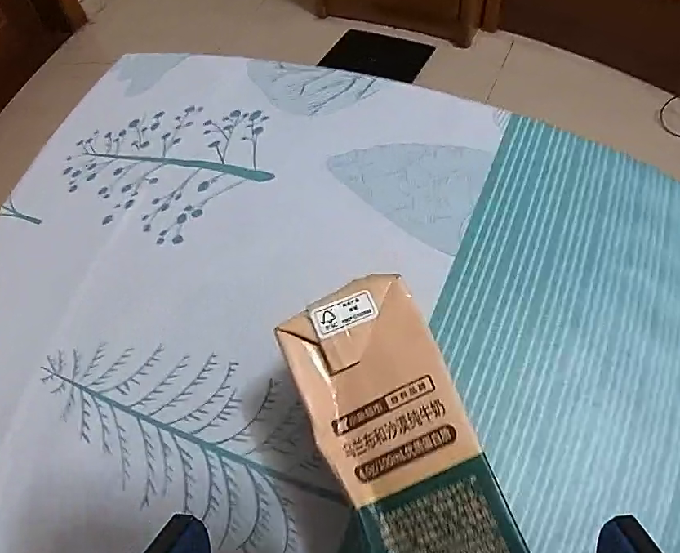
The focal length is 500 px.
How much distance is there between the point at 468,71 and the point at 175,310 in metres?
1.208

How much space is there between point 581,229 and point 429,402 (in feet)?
0.398

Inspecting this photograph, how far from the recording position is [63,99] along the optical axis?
136.6 centimetres

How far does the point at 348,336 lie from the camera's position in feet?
0.414

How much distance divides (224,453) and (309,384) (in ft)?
0.204

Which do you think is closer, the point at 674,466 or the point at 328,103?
the point at 674,466

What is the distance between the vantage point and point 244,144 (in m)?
0.231

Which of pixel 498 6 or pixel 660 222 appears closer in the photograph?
pixel 660 222

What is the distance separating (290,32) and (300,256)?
1370 millimetres

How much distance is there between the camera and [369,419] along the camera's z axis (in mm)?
118

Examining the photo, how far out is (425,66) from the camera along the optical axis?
1.214 meters

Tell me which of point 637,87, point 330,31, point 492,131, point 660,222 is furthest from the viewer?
point 330,31

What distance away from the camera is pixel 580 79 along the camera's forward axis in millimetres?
1175

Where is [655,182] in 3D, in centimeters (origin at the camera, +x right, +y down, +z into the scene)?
(14.6, -5.2, 20.3)

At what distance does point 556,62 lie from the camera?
47.64 inches

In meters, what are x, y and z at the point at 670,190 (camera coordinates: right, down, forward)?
(0.154, -0.049, 0.201)

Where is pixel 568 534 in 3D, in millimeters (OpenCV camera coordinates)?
(76, 84, 138)

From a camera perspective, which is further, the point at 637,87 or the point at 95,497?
the point at 637,87

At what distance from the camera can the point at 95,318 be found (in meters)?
0.196

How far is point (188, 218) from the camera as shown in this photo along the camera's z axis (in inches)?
8.43

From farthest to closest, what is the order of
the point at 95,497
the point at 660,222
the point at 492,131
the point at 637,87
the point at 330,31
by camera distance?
1. the point at 330,31
2. the point at 637,87
3. the point at 492,131
4. the point at 660,222
5. the point at 95,497

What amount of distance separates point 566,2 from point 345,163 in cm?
124.0

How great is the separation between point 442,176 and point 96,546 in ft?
0.666
